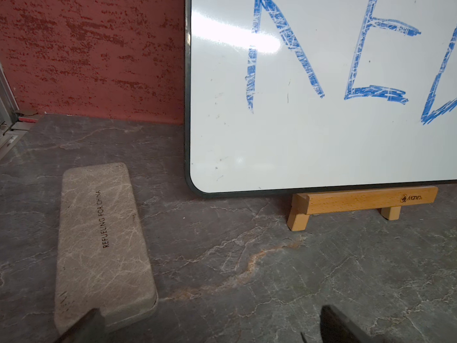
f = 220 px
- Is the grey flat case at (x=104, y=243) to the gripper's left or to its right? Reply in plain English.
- To bring the tool in line with the grey flat case at (x=104, y=243), nudge it left.
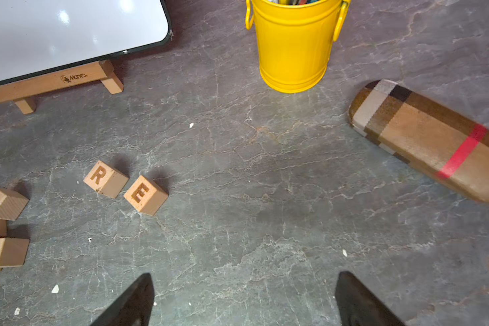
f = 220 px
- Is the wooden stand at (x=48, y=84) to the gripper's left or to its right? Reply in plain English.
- To bring the tool in line with the wooden stand at (x=48, y=84), nudge it left.
